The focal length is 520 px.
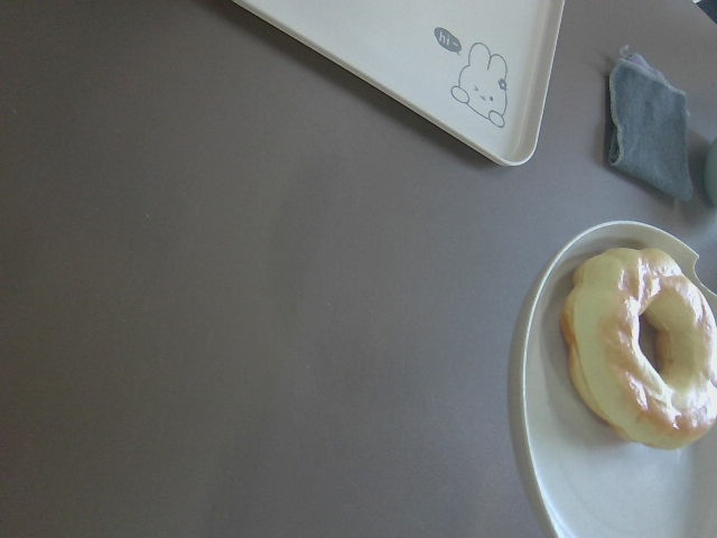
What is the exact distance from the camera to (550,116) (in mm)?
475

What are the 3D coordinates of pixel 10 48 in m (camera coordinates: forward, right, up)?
(0.267, -0.180, 0.115)

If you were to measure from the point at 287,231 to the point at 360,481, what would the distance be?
17.0 cm

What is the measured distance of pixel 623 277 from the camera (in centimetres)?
21.3

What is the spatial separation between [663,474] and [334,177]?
0.820 feet

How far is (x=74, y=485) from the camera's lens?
0.262 metres

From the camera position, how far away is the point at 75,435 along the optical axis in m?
0.265

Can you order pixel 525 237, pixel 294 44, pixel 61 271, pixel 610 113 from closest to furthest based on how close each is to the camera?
pixel 61 271 < pixel 294 44 < pixel 525 237 < pixel 610 113

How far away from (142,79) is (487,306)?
0.949 ft

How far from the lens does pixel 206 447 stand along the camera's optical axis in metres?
0.297

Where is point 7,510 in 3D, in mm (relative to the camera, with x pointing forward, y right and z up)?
(248, -169, -114)

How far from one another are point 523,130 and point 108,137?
0.328 m

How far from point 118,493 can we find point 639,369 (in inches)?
10.21

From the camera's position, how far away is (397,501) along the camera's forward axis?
0.355m

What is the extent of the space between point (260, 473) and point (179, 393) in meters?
0.069

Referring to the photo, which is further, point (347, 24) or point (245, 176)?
point (347, 24)

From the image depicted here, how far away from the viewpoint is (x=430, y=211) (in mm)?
395

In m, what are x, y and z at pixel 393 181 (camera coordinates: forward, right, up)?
(0.381, 0.025, 0.067)

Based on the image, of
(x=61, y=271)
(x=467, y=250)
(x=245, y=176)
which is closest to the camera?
(x=61, y=271)

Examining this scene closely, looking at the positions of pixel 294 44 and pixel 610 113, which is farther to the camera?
pixel 610 113

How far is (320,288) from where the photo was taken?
343mm

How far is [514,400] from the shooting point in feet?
0.633

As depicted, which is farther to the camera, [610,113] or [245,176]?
[610,113]
